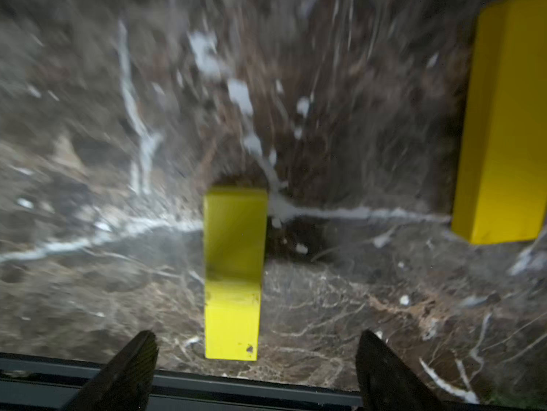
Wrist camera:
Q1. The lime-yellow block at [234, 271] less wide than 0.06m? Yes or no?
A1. Yes

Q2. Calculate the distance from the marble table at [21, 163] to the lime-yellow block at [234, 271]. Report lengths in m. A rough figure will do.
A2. Around 0.12m

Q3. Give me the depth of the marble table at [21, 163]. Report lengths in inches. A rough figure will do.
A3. Around 5in

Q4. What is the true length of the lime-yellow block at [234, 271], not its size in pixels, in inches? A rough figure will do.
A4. Around 4in

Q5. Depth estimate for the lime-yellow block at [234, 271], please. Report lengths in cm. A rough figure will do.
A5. Around 12cm

